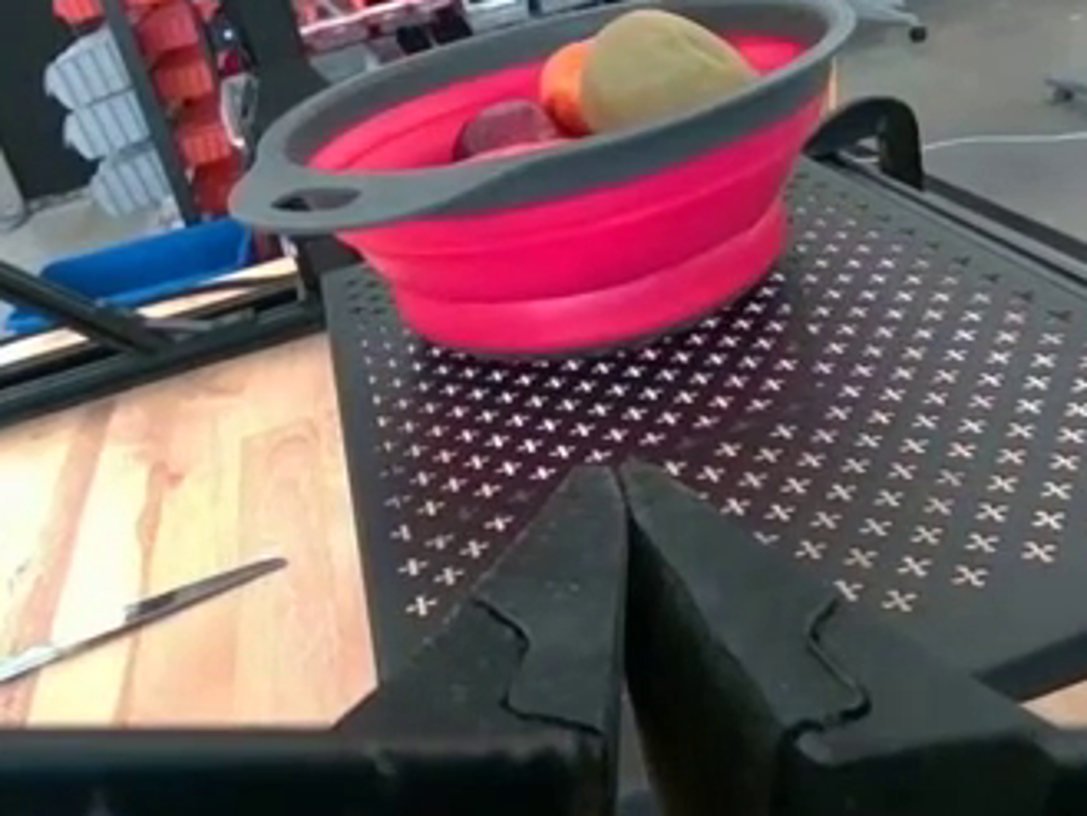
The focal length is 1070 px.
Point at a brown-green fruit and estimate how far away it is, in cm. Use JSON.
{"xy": [669, 67], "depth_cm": 31.9}
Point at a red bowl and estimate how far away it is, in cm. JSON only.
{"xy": [563, 249], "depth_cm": 29.8}
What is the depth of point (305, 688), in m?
0.44
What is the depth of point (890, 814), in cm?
4.6
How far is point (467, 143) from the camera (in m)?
0.41
